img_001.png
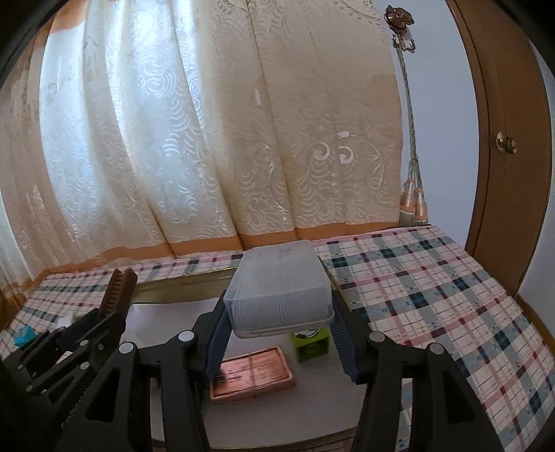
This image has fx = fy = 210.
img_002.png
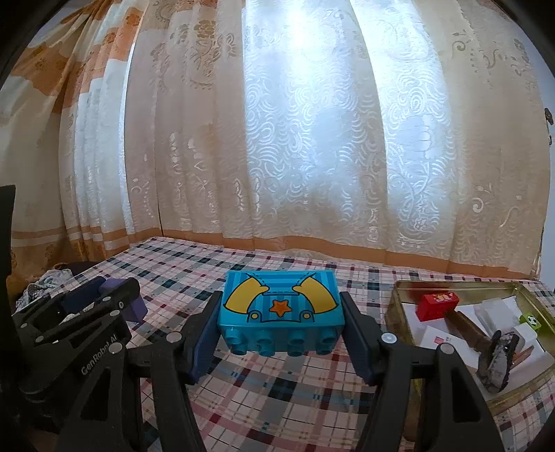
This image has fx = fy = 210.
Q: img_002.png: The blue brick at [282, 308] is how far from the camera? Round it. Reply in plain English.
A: The depth of the blue brick at [282, 308] is 10 cm.
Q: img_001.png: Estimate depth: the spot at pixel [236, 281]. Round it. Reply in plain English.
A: The estimated depth of the spot at pixel [236, 281] from the camera is 12 cm.
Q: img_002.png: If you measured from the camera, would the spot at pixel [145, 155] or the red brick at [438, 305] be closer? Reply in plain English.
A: Checking the spot at pixel [145, 155] against the red brick at [438, 305], the one with less depth is the red brick at [438, 305].
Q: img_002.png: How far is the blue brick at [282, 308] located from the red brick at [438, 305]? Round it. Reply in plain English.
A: Going straight from the blue brick at [282, 308] to the red brick at [438, 305] covers 24 cm.
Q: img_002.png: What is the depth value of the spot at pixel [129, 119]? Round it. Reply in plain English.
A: The range from the camera to the spot at pixel [129, 119] is 43 cm.
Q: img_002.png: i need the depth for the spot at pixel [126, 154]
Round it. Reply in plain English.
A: The distance from the camera to the spot at pixel [126, 154] is 47 cm.
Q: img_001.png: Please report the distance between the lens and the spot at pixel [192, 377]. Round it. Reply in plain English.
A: Relative to the camera, the spot at pixel [192, 377] sits at a depth of 6 cm.
